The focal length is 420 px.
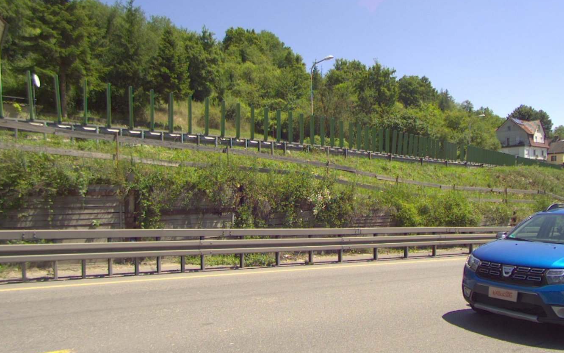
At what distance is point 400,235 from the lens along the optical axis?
40.8ft

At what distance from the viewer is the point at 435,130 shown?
51811mm

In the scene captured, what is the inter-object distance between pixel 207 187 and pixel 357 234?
14.0ft

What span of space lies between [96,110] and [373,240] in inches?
1220

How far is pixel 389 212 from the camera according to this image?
14967mm

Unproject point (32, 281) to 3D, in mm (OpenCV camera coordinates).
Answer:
(-4509, 1812, 7379)

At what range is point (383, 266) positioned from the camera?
33.3ft

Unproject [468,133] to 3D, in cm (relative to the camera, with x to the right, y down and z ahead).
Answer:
(2669, -588, 6056)

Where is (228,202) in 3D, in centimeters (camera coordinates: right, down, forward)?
(-147, 69, 1144)

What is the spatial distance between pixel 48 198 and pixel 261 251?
536cm

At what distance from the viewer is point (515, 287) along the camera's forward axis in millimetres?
5674

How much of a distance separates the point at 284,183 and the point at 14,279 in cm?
717

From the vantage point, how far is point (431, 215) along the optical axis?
15901 millimetres

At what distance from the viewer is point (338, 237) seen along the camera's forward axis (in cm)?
1120

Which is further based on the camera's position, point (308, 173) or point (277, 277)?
point (308, 173)

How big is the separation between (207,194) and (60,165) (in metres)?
3.54

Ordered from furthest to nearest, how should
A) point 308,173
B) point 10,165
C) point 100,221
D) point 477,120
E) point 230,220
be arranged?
point 477,120 → point 308,173 → point 230,220 → point 100,221 → point 10,165

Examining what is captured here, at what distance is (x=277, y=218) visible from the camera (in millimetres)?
12336

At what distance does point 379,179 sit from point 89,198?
12.1m

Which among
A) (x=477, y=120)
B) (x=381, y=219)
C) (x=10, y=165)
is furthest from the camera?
(x=477, y=120)

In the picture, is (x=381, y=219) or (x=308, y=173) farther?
(x=381, y=219)

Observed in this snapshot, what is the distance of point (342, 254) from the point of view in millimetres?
12460

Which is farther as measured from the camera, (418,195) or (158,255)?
(418,195)
